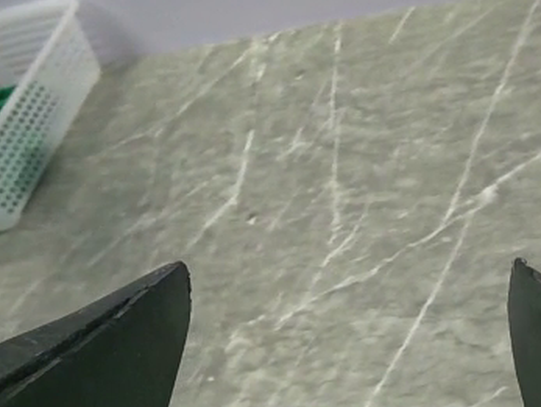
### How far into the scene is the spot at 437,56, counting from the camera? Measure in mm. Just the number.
626

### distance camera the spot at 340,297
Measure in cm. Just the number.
51.5

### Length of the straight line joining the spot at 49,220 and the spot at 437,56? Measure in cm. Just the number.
49.0

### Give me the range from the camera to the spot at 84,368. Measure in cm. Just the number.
10.1

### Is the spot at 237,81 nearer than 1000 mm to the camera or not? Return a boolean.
true

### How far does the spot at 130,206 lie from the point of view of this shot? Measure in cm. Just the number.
71.9

